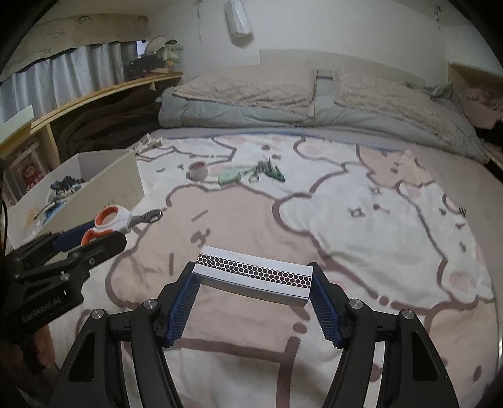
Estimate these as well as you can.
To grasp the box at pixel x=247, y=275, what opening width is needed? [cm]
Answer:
2.2 centimetres
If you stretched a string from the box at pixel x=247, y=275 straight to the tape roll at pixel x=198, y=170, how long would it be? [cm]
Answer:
36.8 centimetres
